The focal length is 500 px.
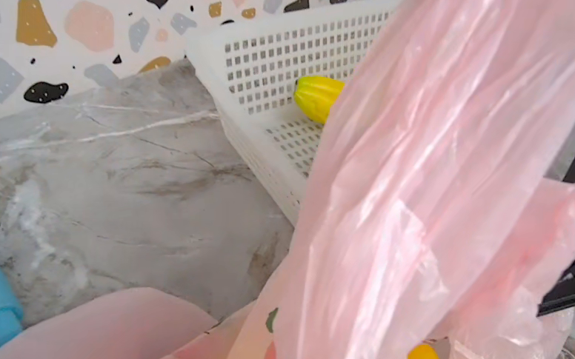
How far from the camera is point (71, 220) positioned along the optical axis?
47.2cm

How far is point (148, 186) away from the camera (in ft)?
1.677

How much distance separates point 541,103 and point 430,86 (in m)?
0.022

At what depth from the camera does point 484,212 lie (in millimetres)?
102

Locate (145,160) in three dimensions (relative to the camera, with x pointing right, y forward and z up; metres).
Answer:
(-0.147, 0.540, 0.015)

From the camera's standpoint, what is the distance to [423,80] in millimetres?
100

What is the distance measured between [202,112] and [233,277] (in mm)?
234

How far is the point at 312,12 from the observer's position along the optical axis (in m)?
0.582

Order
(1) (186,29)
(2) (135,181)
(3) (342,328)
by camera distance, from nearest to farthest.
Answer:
1. (3) (342,328)
2. (2) (135,181)
3. (1) (186,29)

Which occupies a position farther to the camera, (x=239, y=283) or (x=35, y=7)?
(x=35, y=7)

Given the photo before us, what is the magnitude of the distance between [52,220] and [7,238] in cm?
3.8

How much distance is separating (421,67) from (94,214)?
1.422ft

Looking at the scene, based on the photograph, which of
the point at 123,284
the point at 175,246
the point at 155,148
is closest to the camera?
the point at 123,284

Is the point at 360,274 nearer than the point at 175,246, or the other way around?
the point at 360,274

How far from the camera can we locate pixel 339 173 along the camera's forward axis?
10.3 cm

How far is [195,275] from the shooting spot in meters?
0.439

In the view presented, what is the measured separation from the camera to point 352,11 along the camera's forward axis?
609 millimetres

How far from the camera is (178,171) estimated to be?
0.532 meters

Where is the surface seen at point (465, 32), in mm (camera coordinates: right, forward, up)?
(35, 99, 26)

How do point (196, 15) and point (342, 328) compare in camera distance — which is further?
point (196, 15)

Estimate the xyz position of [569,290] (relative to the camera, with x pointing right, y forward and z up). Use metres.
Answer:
(0.114, 0.190, -0.042)

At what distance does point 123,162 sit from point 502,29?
48.2cm

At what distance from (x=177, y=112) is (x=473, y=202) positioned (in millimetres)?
533
